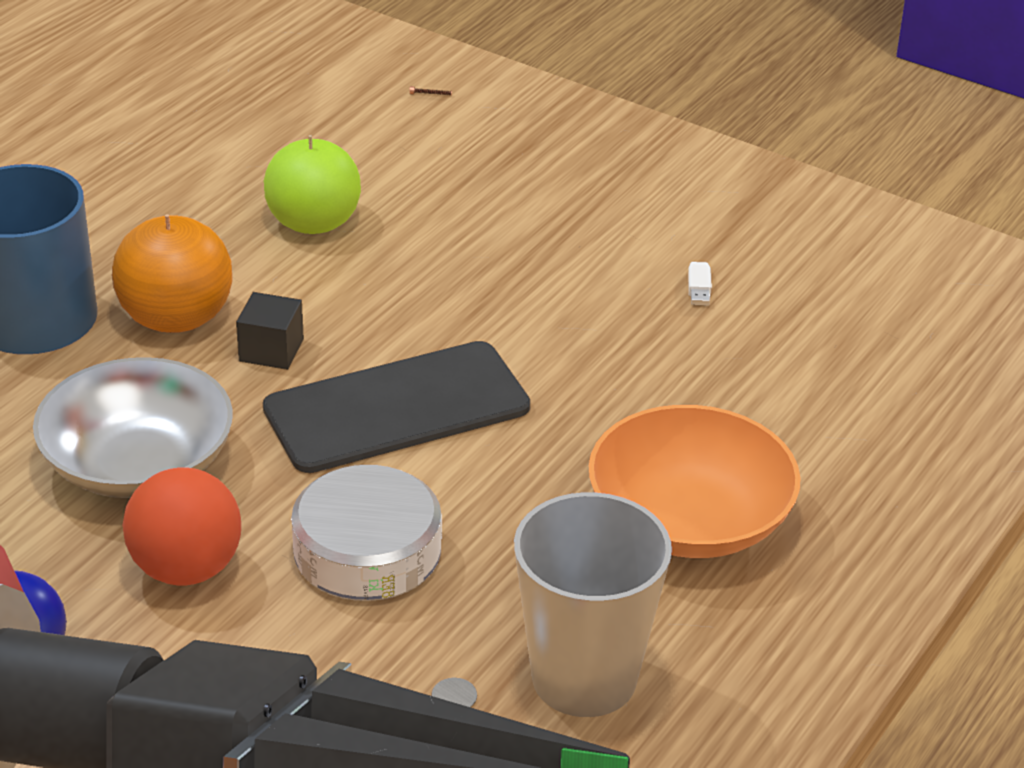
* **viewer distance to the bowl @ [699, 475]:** 1.32 meters
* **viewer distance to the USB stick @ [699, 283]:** 1.46 meters
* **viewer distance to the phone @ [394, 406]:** 1.35 meters
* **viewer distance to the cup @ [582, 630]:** 1.11 meters
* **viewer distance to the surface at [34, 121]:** 1.61 meters
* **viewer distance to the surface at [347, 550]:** 1.21 meters
